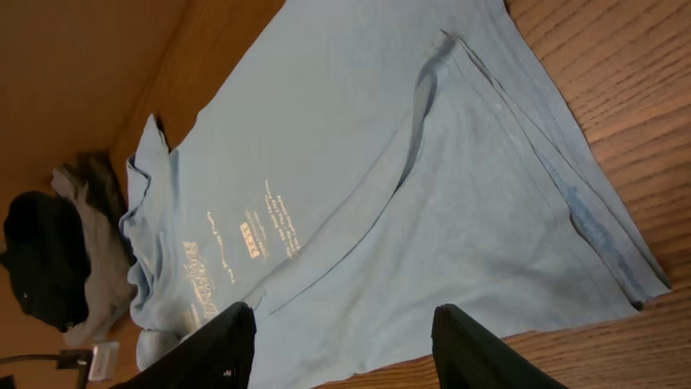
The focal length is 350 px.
- front-most of the point at (465, 104), the point at (321, 131): The point at (465, 104)
- viewer distance to the point at (183, 229): 49 centimeters
- camera-to-point at (390, 118) distance: 27 centimeters
- the point at (603, 146) depth (from camera): 19 centimeters
- lens-to-point at (21, 314) distance: 85 centimeters
- the point at (321, 131) distance from the point at (351, 298): 15 centimeters
- depth reading for the point at (351, 298): 31 centimeters
